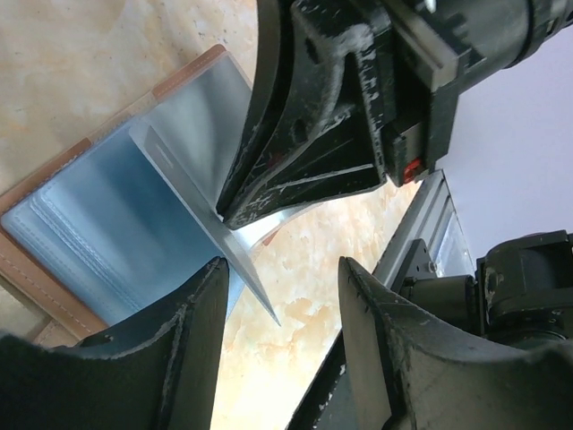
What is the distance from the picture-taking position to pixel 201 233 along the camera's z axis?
180 millimetres

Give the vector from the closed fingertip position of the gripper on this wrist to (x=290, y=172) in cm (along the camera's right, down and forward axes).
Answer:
(0.3, -3.8, 1.8)

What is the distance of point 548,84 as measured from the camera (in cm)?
50.8

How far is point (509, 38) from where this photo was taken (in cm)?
12.6

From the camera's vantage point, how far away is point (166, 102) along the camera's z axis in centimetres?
18.6

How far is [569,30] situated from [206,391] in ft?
1.940

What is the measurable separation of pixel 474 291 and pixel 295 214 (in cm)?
21.0

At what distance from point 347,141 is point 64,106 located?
0.382ft

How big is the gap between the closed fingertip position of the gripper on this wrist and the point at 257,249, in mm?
80

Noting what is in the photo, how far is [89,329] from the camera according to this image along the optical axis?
0.462 feet

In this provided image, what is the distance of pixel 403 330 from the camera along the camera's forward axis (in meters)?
0.079

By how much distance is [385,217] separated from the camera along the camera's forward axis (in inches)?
15.76

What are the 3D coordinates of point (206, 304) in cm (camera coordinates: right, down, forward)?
(-2.1, 2.4, 10.3)

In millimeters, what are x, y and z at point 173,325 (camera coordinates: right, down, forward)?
(-24, 23, 81)

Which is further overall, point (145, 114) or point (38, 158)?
point (145, 114)

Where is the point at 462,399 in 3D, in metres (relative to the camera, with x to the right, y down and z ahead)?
(0.024, 0.025, 0.052)

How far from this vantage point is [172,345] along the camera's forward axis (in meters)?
0.073

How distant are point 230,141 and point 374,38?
0.123 meters

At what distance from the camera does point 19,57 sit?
0.142 meters

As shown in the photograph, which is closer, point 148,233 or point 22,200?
point 22,200

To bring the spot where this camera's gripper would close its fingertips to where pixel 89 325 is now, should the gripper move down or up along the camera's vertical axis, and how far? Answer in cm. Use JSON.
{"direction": "down", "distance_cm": 2.1}

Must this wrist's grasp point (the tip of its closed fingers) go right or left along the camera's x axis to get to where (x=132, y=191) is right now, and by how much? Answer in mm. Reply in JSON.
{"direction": "left", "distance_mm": 60}

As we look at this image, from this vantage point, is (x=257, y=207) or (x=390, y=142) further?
(x=257, y=207)

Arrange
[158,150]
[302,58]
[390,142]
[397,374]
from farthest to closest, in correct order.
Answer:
[158,150], [390,142], [302,58], [397,374]

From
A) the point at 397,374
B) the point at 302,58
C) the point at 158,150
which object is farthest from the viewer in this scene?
the point at 158,150

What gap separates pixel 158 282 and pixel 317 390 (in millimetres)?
148

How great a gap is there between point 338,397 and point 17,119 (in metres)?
0.244
